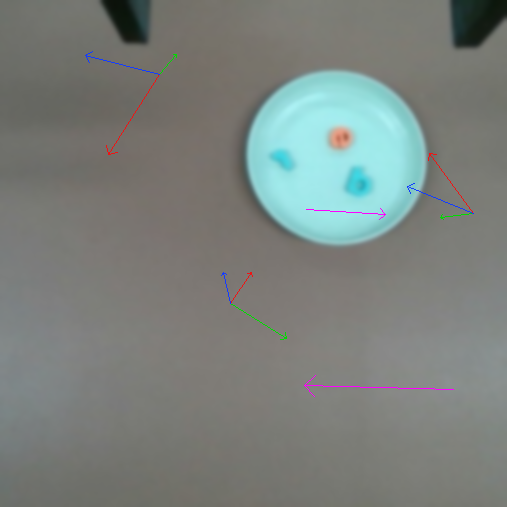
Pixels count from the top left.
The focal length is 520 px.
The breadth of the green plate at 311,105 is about 20.0 centimeters.
